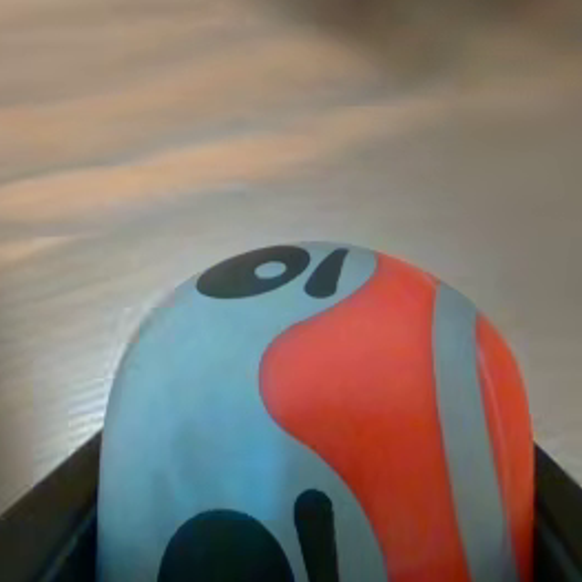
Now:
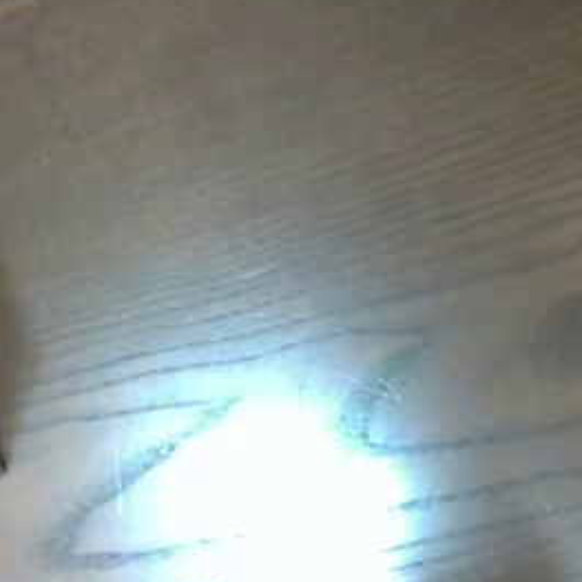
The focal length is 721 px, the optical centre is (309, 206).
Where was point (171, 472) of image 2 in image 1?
out of view
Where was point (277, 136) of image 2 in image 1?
hidden
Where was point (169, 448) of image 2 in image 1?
out of view
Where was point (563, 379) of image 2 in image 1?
out of view
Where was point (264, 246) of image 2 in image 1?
hidden
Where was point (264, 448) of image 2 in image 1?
out of view
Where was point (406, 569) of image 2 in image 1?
out of view
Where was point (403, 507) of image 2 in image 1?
out of view
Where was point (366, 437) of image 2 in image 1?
out of view
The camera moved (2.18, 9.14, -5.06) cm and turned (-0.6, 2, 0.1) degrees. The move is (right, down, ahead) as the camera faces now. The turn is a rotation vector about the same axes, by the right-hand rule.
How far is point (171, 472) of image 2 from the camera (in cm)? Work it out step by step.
Same point in image 1: out of view, so can't triangulate
Depth: about 30.8 cm
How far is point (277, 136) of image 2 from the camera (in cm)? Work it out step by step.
Same point in image 1: hidden, so can't triangulate
Depth: about 29.2 cm
